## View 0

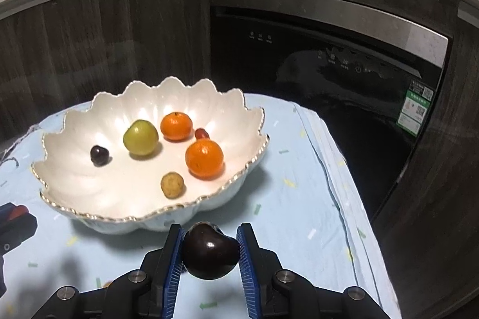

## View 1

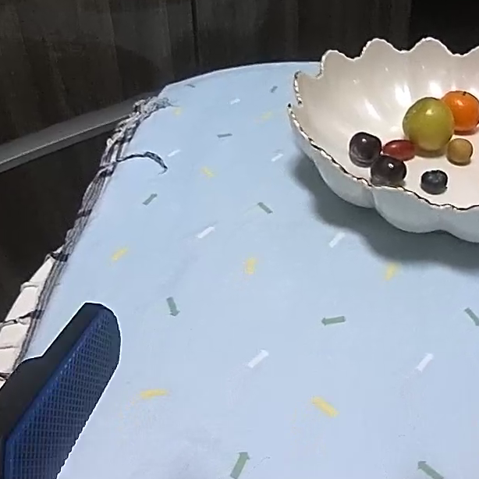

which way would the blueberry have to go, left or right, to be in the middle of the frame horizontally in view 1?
Left
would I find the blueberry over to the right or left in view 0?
Left
